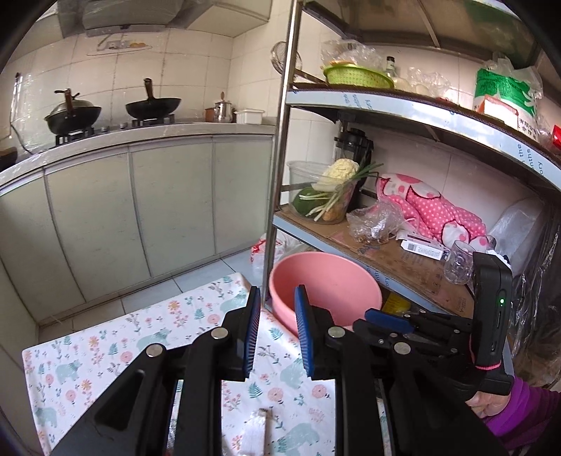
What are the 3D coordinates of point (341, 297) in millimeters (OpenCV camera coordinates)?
(154, 147, 510)

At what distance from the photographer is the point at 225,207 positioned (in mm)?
1126

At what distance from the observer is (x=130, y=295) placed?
90.2 cm

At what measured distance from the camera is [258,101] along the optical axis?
1142 mm

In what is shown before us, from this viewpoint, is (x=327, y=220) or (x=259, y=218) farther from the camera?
(x=259, y=218)

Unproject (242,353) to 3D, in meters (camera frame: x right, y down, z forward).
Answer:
(-0.014, 0.043, 0.072)

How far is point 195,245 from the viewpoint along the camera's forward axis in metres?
1.094

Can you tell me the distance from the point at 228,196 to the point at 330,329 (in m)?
1.107

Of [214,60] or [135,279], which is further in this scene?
[214,60]

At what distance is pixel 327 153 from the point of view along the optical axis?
935 millimetres

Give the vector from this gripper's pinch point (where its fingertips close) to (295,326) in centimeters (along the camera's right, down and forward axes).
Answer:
(2.7, 11.1, 20.7)

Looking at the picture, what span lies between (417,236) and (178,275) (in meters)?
1.143

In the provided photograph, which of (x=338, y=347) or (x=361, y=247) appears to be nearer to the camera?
(x=338, y=347)

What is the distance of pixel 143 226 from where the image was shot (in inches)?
32.83

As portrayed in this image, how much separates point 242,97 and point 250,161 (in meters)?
0.557

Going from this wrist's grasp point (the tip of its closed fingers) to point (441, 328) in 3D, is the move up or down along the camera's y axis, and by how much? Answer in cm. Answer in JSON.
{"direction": "down", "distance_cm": 5.8}

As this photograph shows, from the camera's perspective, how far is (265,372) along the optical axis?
0.892ft

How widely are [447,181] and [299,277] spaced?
63.5 centimetres

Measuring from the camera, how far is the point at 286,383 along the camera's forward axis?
257 mm

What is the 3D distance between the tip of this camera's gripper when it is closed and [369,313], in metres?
0.144

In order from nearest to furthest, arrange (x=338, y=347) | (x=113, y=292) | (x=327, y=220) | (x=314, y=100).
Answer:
(x=338, y=347), (x=314, y=100), (x=327, y=220), (x=113, y=292)

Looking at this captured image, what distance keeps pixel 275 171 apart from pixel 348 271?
37.2 centimetres

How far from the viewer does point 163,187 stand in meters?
0.836

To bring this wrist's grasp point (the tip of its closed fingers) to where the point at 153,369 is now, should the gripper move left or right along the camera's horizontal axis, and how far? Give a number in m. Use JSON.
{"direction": "left", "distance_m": 0.043}

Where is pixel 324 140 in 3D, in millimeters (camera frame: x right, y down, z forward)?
(213, -460, 927)

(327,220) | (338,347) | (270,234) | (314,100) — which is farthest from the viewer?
(270,234)

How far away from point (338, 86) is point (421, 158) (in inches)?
17.53
